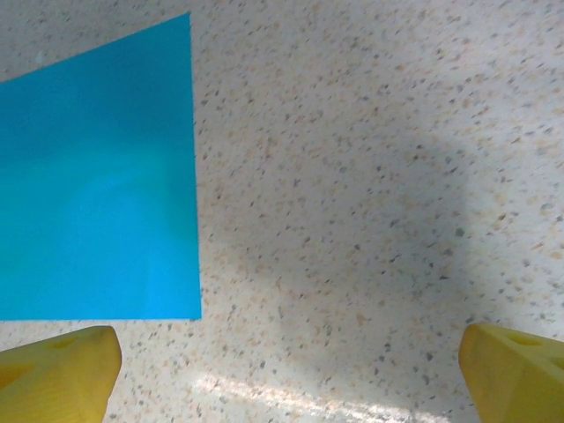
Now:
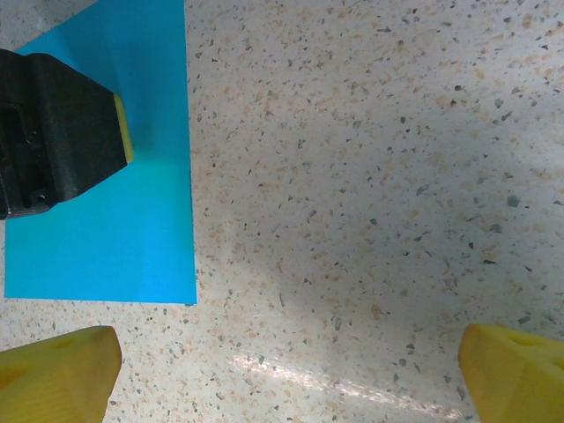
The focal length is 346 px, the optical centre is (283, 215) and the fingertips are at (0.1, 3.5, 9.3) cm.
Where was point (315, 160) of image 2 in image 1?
[308, 197]
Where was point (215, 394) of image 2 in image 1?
[219, 398]
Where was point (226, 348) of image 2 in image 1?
[230, 356]
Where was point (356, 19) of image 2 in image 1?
[341, 87]
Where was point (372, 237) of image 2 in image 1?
[356, 259]
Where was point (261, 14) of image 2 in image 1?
[262, 74]
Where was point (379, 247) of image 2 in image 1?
[362, 267]
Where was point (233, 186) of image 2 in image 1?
[237, 215]
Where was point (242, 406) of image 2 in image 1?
[245, 407]
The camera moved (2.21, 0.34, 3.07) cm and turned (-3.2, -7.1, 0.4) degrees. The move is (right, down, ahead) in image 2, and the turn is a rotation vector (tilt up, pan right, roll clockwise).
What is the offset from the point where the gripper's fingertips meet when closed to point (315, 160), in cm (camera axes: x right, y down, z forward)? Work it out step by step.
In image 1: (308, 197)
Lens distortion: small
Without the rotation = (308, 197) rotated by (3.2, 7.1, -0.4) degrees = (352, 177)
Shift in x = 352 - 315 = 37 px
Pixels from centre = 352 - 283 = 69 px
Depth = (focal length * move right - pixels from centre * move ahead) / shift = (346 * 2.21 - 69 * 3.07) / 37 = (764.66 - 211.83) / 37 = 552.83 / 37 = 14.9 cm
Right of the camera = (x - centre x) * depth / focal length = (315 - 283) * 14.9 / 346 = 1.4 cm
Down from the camera = (y - centre y) * depth / focal length = (160 - 215) * 14.9 / 346 = -2.4 cm
From the fingertips = (right, down, depth) - fingertips = (1.4, -2.4, 14.9) - (0.1, 3.5, 9.3) = (1.3, -5.9, 5.6) cm
Between the fingers? no
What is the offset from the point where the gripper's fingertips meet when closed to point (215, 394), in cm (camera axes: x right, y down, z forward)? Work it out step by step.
In image 1: (219, 398)
Lens distortion: small
Without the rotation = (219, 398) rotated by (3.2, 7.1, -0.4) degrees = (265, 372)
Shift in x = 265 - 215 = 50 px
Pixels from centre = 265 - 283 = -18 px
Depth = (focal length * move right - pixels from centre * move ahead) / shift = (346 * 2.21 - (-18) * 3.07) / 50 = (764.66 - (-55.26)) / 50 = 819.92 / 50 = 16.4 cm
Right of the camera = (x - centre x) * depth / focal length = (215 - 283) * 16.4 / 346 = -3.2 cm
Down from the camera = (y - centre y) * depth / focal length = (394 - 215) * 16.4 / 346 = 8.5 cm
From the fingertips = (right, down, depth) - fingertips = (-3.2, 8.5, 16.4) - (0.1, 3.5, 9.3) = (-3.3, 5.0, 7.1) cm
Between the fingers? no
